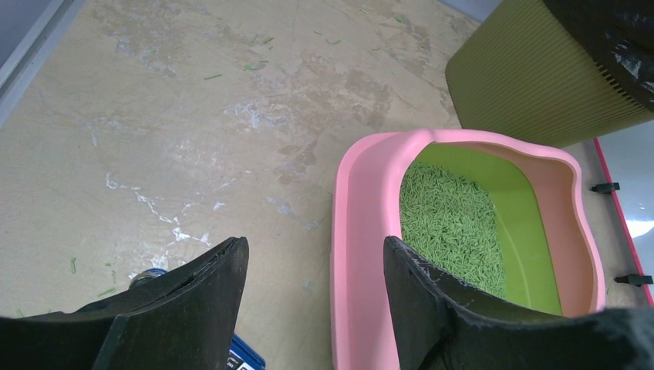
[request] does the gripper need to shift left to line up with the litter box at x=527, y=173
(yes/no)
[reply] no
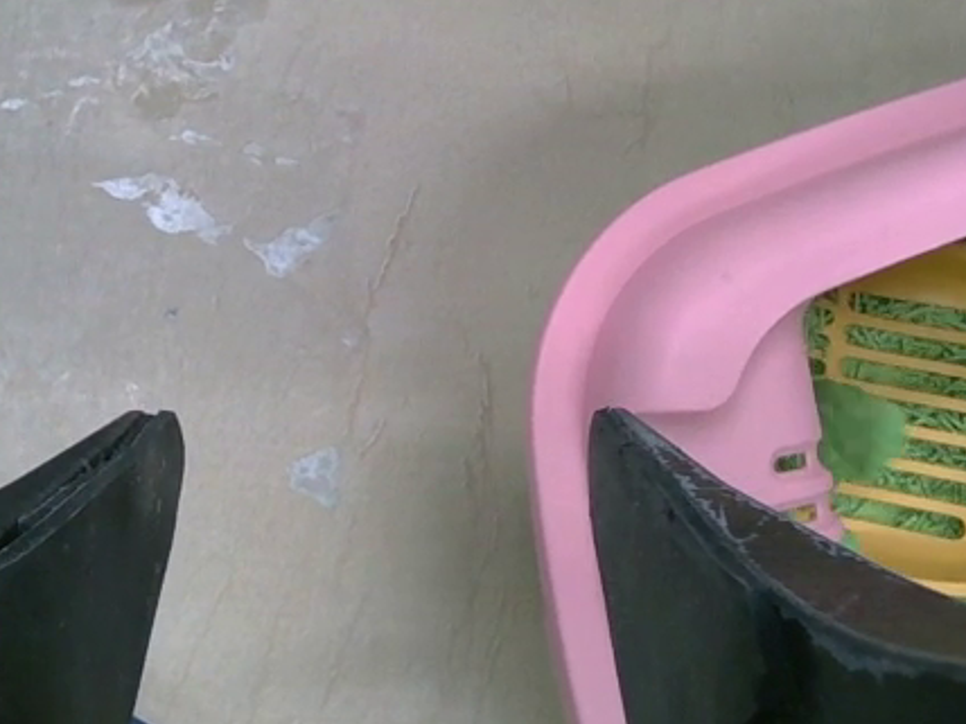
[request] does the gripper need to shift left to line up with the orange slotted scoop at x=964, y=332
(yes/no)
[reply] no
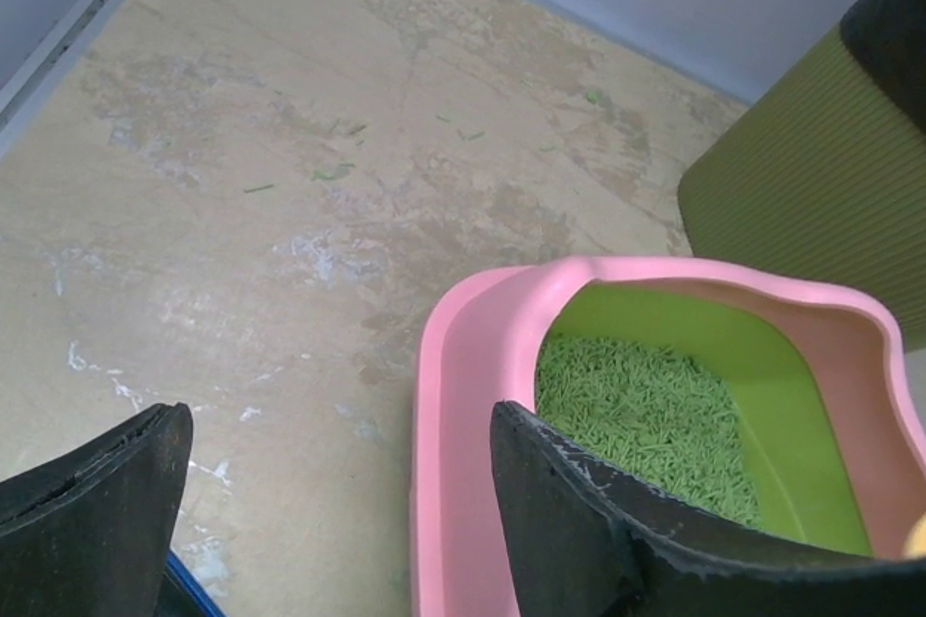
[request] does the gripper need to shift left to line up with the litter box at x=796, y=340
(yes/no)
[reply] no
